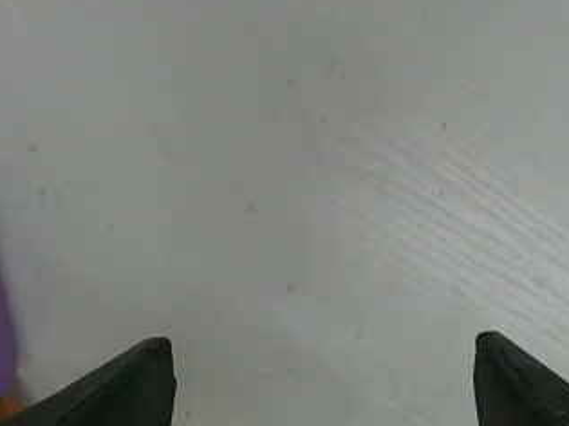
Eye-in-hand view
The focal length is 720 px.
Operator: Estimate how far from the lens the surface at 284,111 is.
Robot: Roughly 0.292 metres
Operator: I want to know how far the surface at 461,248 is from the surface at 423,381.
Robot: Roughly 0.056 metres
Operator: Compute the depth of the surface at 423,381 in camera coordinates.
Robot: Roughly 0.280 metres
Operator: Identify the one closer to the camera: the surface at 544,417 or the surface at 461,244.
Robot: The surface at 544,417
Operator: Between the surface at 544,417 and the surface at 461,244, how far is it?
Robot: Roughly 0.198 metres
Operator: Checking: how far is the surface at 221,157 from my camera right now?
Robot: Roughly 0.291 metres
Operator: the depth at the surface at 369,188?
Robot: Roughly 0.288 metres
Operator: Distance of the surface at 369,188 relative to the surface at 221,157?
Robot: Roughly 0.060 metres
